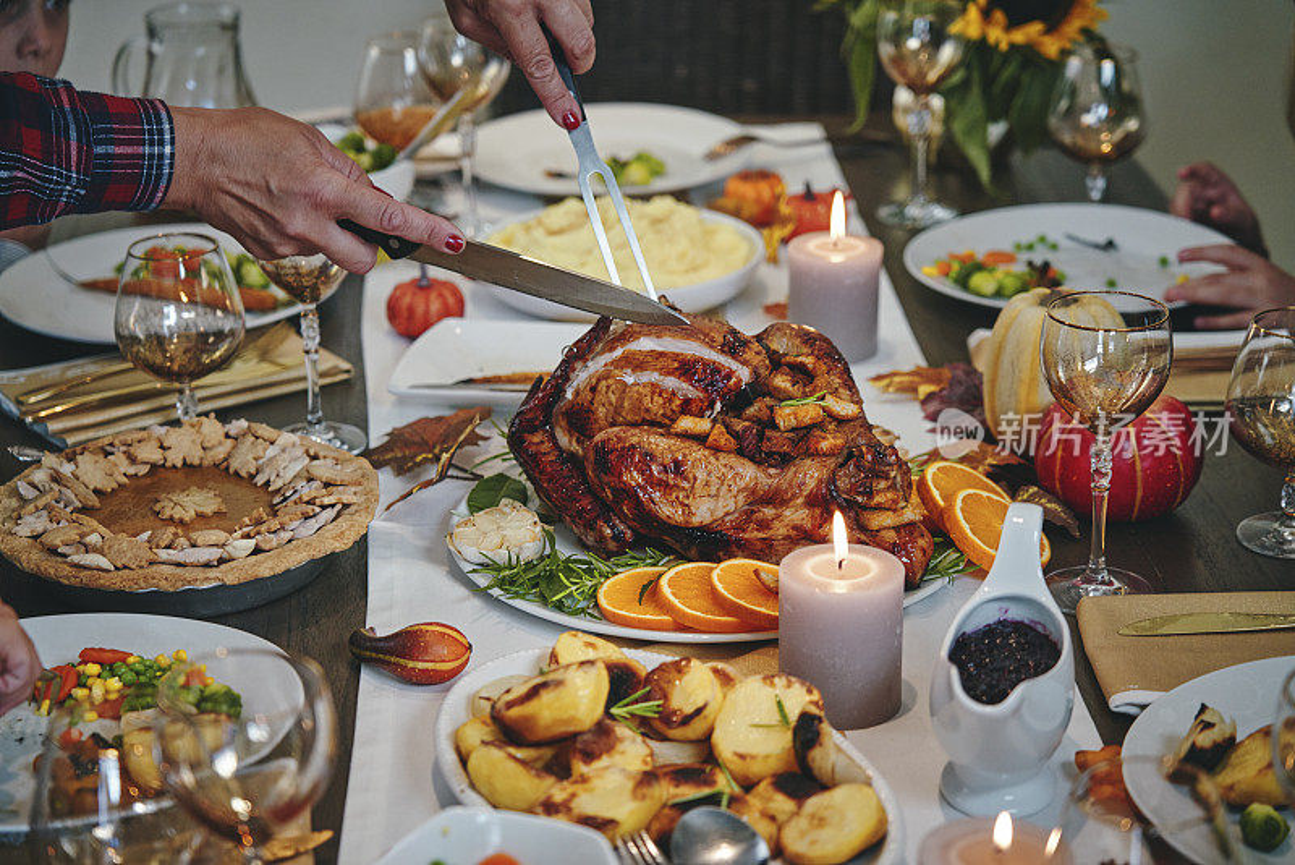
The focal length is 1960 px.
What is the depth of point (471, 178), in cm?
215.1
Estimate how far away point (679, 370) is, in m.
1.385
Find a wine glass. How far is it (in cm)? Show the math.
Position in the image: (1101, 405)
Edge pixels: (1091, 593), (1111, 292)
Apparent size = √((1111 − 1091)² + (593 − 292)²) = 302 px
Physical size ≈ 19.8 cm
Depth = focal length × physical size ÷ apparent size = 1960 × 19.8 ÷ 302 = 128.5 cm
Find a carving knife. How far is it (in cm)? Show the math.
Position in the image: (526, 277)
Edge pixels: (339, 222), (685, 319)
Apparent size = √((685 − 339)² + (319 − 222)²) = 359 px
Physical size ≈ 25.8 cm
Depth = focal length × physical size ÷ apparent size = 1960 × 25.8 ÷ 359 = 140.9 cm
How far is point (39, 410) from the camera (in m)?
1.577
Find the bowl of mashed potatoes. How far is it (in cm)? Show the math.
Position in the image: (664, 242)
Edge pixels: (486, 242), (761, 255)
Apparent size = √((761 − 486)² + (255 − 242)²) = 275 px
Physical size ≈ 26.1 cm
Depth = focal length × physical size ÷ apparent size = 1960 × 26.1 ÷ 275 = 186.0 cm
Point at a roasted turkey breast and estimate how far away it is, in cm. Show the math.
Position in the image: (713, 444)
Edge pixels: (518, 412), (910, 480)
Apparent size = √((910 − 518)² + (480 − 412)²) = 398 px
Physical size ≈ 27.8 cm
Depth = focal length × physical size ÷ apparent size = 1960 × 27.8 ÷ 398 = 136.9 cm
